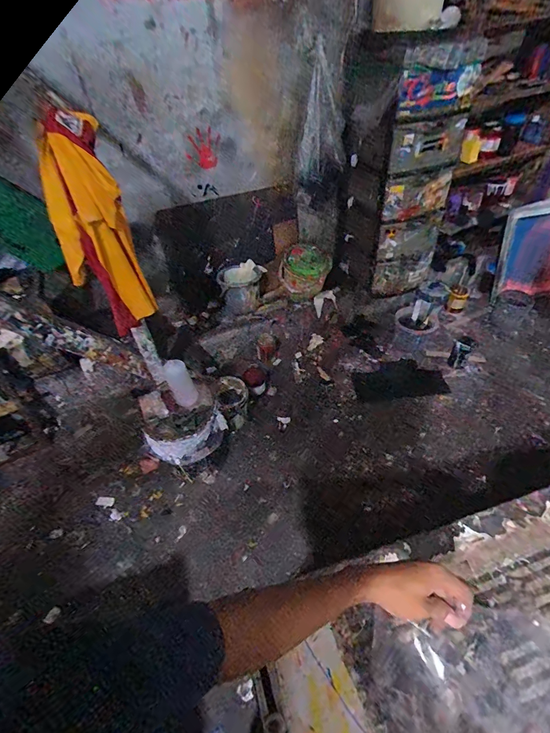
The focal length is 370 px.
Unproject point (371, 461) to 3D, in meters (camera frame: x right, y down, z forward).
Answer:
(0.425, 0.420, 1.613)

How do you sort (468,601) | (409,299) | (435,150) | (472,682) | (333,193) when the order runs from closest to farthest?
(468,601) → (472,682) → (435,150) → (333,193) → (409,299)

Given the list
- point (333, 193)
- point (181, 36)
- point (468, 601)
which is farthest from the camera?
point (333, 193)

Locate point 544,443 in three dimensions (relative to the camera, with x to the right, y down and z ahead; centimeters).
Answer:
(122.3, 34.8, 166.5)

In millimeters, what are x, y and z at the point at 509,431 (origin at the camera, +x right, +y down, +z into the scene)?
(1104, 304, 1720)

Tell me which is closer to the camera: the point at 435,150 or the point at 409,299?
the point at 435,150

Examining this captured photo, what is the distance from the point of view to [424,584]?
0.48 meters

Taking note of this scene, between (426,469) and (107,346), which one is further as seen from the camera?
(426,469)

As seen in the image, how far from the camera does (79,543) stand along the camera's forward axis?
1400 mm

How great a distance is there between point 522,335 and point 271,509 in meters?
1.75

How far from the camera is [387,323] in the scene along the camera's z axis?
2.12 metres

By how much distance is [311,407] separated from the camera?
1.87m

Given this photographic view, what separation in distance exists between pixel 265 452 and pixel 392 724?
44.13 inches

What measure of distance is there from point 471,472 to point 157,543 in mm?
1342

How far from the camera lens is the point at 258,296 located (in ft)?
6.75

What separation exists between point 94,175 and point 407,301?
5.876ft

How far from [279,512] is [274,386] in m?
0.64

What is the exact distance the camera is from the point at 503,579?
2.209ft

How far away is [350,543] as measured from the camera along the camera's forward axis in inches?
56.75

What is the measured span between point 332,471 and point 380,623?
3.111 feet

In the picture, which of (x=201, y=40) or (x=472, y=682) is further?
(x=201, y=40)

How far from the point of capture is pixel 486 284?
2344 mm

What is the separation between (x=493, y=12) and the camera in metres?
1.54
